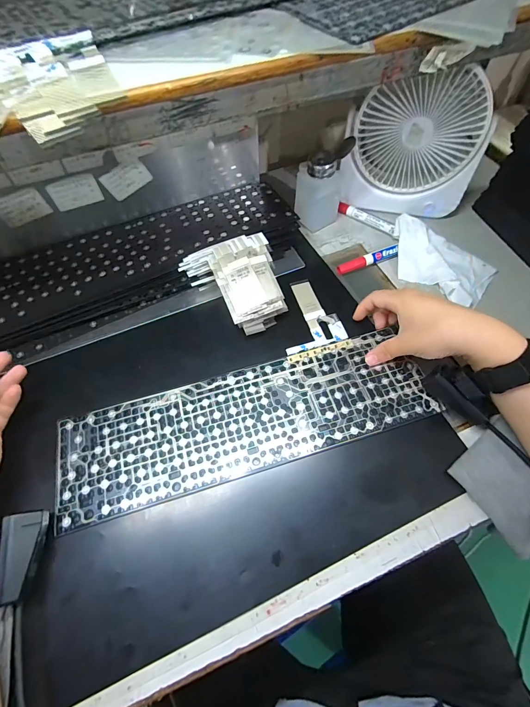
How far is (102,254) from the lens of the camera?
18.06 inches

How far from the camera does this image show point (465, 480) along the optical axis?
12.92 inches

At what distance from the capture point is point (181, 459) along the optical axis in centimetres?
34.8

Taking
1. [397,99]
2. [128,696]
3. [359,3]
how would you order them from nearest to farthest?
[128,696]
[359,3]
[397,99]

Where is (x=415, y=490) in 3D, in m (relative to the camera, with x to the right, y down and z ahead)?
(0.152, 0.139, 0.328)

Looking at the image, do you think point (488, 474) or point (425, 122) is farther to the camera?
point (425, 122)

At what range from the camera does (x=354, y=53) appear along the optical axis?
0.269m

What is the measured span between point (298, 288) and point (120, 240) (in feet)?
0.875

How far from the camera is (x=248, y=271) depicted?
1.366 ft

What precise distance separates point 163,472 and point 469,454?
1.058 feet

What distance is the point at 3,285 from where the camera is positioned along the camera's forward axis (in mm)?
440

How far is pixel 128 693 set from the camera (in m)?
0.261

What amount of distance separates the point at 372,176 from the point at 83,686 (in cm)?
68.6

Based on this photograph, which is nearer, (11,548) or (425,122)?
(11,548)

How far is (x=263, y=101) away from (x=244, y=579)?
42.5 centimetres

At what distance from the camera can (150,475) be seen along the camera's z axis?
341 mm

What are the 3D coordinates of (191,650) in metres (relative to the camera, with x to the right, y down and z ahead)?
(-0.062, 0.249, 0.273)

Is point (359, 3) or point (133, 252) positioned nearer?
point (359, 3)

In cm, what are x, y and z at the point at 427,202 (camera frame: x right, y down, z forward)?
(25.7, -23.9, 51.5)

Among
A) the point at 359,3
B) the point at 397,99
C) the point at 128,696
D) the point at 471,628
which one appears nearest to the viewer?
the point at 128,696

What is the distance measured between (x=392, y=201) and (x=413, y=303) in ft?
0.849

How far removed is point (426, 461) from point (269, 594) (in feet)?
0.659

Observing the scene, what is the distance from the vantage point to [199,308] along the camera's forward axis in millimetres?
451
